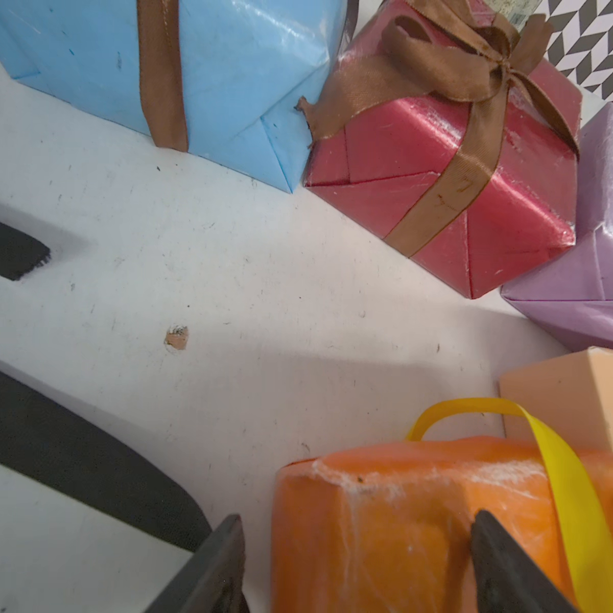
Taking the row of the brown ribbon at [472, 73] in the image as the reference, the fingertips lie below it.
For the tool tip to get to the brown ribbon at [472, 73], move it 2.4 in right, 4.4 in up and 4.7 in forward.
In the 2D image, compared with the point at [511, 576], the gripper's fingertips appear higher.
